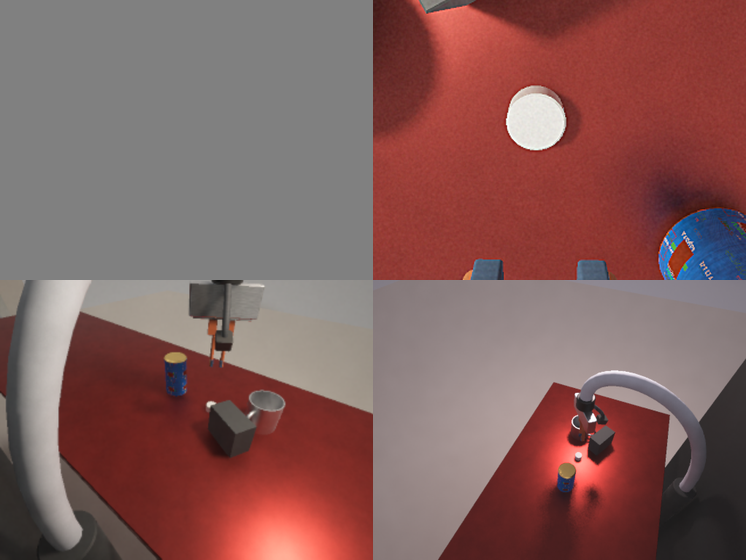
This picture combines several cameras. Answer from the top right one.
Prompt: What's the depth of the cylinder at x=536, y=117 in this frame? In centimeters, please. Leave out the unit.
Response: 20.7

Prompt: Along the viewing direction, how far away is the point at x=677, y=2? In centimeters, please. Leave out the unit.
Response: 21.1

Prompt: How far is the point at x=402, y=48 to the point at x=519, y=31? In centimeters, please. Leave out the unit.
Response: 6.4

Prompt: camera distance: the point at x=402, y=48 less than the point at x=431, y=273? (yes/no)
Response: Yes

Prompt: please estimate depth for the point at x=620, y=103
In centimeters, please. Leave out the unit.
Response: 22.8

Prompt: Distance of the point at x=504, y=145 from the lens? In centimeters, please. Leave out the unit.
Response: 23.3

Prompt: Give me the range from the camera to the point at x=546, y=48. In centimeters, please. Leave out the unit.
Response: 21.5

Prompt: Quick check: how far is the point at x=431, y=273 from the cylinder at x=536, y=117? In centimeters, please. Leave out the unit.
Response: 13.2

